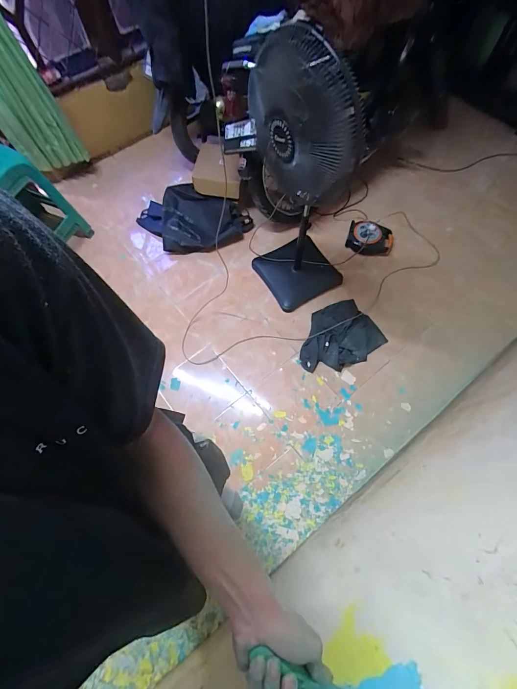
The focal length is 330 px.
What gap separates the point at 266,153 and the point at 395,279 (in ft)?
3.323

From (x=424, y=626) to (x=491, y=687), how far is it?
0.451 feet

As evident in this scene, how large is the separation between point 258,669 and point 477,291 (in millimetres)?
1786

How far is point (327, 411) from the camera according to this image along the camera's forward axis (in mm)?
1437

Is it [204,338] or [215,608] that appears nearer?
[215,608]

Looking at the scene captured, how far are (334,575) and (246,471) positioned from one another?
0.603 metres

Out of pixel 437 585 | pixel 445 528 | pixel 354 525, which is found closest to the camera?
pixel 437 585

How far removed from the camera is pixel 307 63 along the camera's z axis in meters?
0.907

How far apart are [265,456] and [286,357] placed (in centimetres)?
45.2

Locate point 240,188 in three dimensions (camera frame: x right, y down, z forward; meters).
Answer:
(-0.089, -0.753, 1.570)

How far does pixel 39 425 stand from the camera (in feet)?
0.592

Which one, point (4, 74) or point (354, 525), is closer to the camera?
point (354, 525)

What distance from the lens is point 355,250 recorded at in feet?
5.766

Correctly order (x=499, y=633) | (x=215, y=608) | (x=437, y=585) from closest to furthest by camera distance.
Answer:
(x=499, y=633)
(x=437, y=585)
(x=215, y=608)

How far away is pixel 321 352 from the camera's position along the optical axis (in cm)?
152.6

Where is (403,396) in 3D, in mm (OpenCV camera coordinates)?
(657, 236, 1473)

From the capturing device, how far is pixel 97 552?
248 mm

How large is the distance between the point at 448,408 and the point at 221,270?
1259 millimetres

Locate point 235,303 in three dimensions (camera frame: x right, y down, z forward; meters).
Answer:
(-0.116, -0.204, 1.627)

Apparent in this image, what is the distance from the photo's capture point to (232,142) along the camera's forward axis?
1.411m

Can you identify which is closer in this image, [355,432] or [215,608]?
[215,608]

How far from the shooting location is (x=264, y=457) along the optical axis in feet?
4.478

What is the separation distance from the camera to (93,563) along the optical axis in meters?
0.249
